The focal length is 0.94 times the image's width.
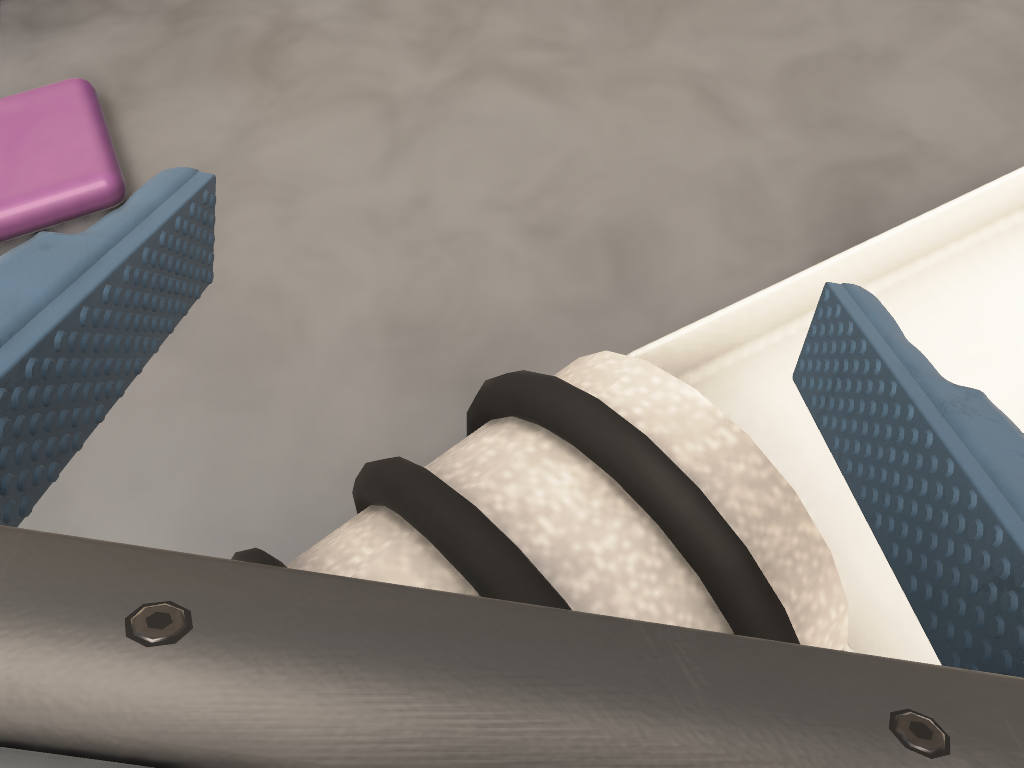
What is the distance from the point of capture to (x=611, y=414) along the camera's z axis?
20.4cm

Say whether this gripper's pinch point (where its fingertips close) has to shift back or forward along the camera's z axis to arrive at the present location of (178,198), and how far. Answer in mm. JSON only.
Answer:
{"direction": "back", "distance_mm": 27}

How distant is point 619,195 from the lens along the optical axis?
1.342 ft

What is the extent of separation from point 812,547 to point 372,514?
97 mm

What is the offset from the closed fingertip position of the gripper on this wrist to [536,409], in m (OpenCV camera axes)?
(0.004, 0.028, 0.007)

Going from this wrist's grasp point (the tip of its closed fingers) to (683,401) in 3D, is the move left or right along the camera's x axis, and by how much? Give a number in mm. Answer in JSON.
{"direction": "right", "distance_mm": 37}

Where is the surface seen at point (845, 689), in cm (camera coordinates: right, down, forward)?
(2.7, 2.5, 7.8)

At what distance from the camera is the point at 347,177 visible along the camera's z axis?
16.68 inches

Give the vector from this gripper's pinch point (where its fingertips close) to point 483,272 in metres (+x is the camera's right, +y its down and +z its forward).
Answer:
(-0.013, -0.022, 0.179)

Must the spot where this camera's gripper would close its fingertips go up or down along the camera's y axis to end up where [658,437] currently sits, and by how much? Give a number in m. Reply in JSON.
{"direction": "down", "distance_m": 0.034}

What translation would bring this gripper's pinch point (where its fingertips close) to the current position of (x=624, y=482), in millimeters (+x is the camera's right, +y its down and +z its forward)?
(22, 42, -10)

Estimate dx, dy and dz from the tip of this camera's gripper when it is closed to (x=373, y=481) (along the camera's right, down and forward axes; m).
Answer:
(-0.032, 0.044, 0.007)

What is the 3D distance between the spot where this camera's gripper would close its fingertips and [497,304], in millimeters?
169

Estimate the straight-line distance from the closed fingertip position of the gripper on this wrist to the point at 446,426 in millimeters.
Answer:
142

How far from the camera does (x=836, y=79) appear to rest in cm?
44.9

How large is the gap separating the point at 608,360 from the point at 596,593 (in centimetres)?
6.4

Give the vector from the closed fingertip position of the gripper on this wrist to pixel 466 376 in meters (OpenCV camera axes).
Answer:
(-0.018, 0.020, 0.148)

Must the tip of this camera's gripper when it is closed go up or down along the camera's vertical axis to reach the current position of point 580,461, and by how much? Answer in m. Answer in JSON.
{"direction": "down", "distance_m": 0.039}

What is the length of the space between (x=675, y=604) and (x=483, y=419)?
0.07 metres

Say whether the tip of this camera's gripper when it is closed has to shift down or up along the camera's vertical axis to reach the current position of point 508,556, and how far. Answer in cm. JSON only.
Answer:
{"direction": "down", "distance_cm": 5.5}
